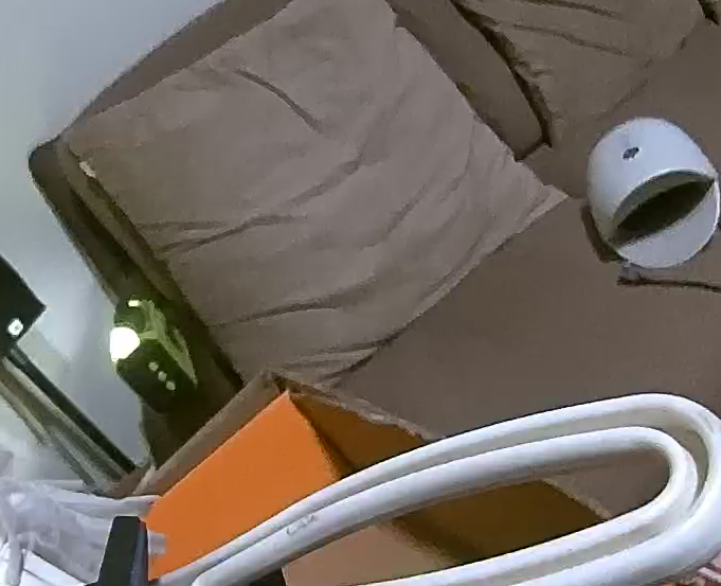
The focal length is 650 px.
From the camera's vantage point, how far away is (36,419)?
43.24 inches

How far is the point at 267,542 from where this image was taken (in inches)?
3.73

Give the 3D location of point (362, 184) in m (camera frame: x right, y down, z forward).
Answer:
(0.006, -0.147, 0.889)

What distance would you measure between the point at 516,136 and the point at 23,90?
846 mm

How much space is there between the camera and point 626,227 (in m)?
0.73

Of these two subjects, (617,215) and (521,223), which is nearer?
(617,215)

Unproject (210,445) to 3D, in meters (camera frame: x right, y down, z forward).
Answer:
(-0.100, 0.103, 0.425)

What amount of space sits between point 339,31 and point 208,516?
78.1cm

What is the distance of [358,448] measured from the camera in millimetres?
394

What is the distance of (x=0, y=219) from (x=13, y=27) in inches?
14.05

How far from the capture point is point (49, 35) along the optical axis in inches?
39.48

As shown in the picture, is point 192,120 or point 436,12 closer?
point 192,120

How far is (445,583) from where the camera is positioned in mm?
76

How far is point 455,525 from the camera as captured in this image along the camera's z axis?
0.33m

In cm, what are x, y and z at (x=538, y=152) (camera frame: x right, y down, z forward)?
(31.0, -23.9, 107.1)

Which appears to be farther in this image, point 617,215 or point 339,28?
point 339,28

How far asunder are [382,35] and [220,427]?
73.7cm

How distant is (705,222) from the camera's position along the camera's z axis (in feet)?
2.18

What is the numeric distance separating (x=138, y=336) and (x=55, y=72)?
2.140 feet

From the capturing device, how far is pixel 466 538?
0.33 meters

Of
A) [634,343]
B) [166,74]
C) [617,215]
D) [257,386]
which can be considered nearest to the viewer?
[257,386]

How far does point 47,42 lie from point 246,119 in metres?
0.44

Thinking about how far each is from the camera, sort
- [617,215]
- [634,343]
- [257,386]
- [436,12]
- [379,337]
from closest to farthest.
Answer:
[257,386], [634,343], [617,215], [379,337], [436,12]
